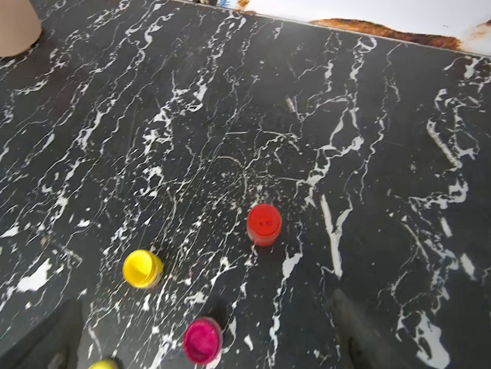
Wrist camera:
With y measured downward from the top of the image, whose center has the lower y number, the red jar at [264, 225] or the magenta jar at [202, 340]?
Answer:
the red jar
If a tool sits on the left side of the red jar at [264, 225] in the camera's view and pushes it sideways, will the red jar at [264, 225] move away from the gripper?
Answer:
yes
